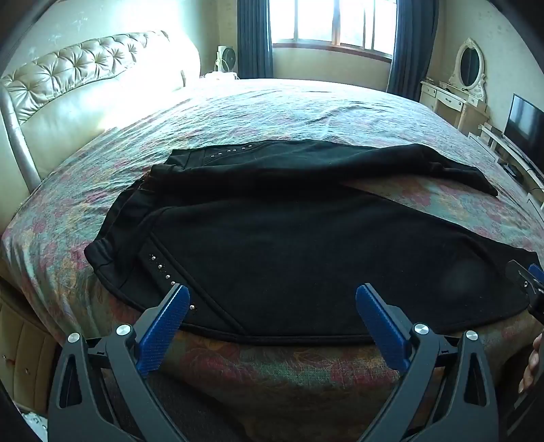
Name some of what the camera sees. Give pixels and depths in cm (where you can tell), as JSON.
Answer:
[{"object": "tufted cream headboard", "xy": [85, 68]}, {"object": "bed", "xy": [306, 105], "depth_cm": 58.4}]

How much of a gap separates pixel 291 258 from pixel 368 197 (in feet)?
0.45

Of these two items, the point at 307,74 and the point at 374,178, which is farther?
the point at 307,74

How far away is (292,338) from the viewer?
0.13m

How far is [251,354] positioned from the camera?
0.13 metres

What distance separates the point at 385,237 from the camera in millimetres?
199

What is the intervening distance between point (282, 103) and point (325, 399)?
0.72m

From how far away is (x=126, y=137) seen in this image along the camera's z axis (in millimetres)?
493

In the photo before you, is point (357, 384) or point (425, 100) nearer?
point (357, 384)

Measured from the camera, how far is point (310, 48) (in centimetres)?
204.6

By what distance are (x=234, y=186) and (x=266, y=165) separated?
0.05 meters

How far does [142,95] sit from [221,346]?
54.67 inches

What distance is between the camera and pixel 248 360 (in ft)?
0.42

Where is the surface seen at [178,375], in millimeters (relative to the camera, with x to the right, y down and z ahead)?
(-71, 115, 120)

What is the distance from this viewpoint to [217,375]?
121 mm

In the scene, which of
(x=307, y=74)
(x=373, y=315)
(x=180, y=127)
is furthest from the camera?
(x=307, y=74)

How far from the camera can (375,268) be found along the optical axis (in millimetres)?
173

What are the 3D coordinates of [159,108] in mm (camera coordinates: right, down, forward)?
(-485, -514, 719)
